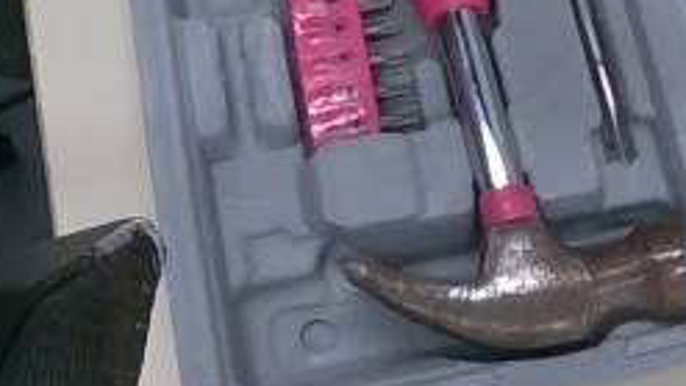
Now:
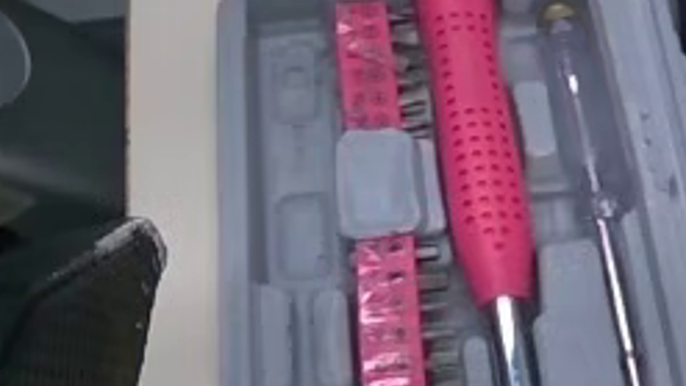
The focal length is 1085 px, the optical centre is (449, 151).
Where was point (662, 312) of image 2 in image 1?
[632, 13]
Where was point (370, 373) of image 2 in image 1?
[315, 105]
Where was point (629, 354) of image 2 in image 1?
[598, 62]
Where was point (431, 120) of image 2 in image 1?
out of view
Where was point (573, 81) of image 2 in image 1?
out of view
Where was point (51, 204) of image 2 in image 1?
out of view
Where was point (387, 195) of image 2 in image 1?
out of view
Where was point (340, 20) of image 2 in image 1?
out of view
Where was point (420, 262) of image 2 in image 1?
out of view
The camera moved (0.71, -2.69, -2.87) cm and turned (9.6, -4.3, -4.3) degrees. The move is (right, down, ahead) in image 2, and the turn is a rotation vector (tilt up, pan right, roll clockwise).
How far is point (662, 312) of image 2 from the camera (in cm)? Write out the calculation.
Same point in image 1: (632, 13)
Lens distortion: small
Without the rotation = (632, 13) rotated by (-9.6, 4.3, 4.3) degrees = (719, 212)
Parallax in y = 212 - 312 = -100 px
Pixels from centre = 212 - 151 = 61 px
Depth = (focal length × move down - pixels from centre × move ahead) / parallax = (1085 × (-2.69) - 61 × (-2.87)) / (-100) = (-2918.65 - (-175.07)) / (-100) = -2743.58 / (-100) = 27.4 cm
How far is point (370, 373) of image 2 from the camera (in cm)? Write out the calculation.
Same point in image 1: (315, 105)
Lens distortion: small
Without the rotation = (315, 105) rotated by (-9.6, 4.3, 4.3) degrees = (394, 280)
Parallax in y = 280 - 373 = -93 px
Pixels from centre = 280 - 151 = 129 px
Depth = (focal length × move down - pixels from centre × move ahead) / parallax = (1085 × (-2.69) - 129 × (-2.87)) / (-93) = (-2918.65 - (-370.23)) / (-93) = -2548.42 / (-93) = 27.4 cm
